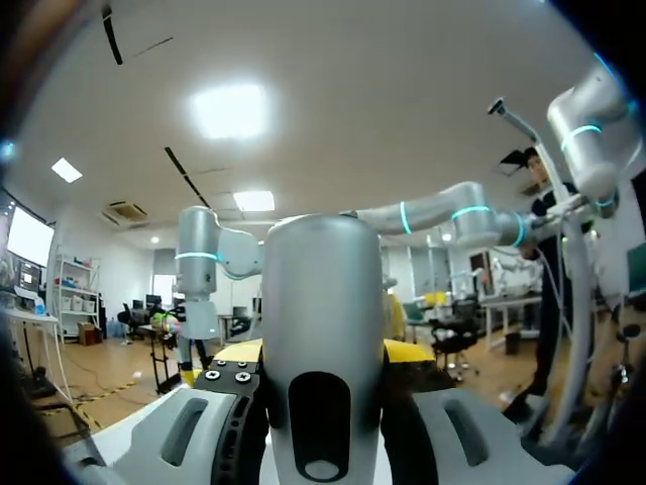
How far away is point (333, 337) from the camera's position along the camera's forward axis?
0.240 ft

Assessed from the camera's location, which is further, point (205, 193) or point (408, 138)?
point (205, 193)

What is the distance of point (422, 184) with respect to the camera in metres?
3.005

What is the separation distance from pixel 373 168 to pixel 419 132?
82.0 centimetres

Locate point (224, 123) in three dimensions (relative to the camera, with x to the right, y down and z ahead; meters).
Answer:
(-0.955, -1.164, 1.554)

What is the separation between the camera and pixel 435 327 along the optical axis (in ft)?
5.690

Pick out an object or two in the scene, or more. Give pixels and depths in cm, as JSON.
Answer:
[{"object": "probe", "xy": [323, 314], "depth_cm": 7.5}]

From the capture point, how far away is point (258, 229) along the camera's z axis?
4.217 m

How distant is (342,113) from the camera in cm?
173.2

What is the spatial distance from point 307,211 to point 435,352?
9.948 ft

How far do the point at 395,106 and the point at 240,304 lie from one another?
4779mm

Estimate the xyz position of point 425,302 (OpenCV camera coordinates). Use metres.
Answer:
(2.262, 1.224, 4.518)

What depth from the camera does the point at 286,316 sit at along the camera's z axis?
7.7 cm

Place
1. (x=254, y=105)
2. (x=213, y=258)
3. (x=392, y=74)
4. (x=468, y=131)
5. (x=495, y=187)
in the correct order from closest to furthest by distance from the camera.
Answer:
(x=213, y=258)
(x=392, y=74)
(x=254, y=105)
(x=468, y=131)
(x=495, y=187)

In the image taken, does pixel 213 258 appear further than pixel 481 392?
No

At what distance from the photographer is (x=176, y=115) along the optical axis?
1.333 m

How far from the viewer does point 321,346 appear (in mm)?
72

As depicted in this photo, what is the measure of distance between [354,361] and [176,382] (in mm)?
2809
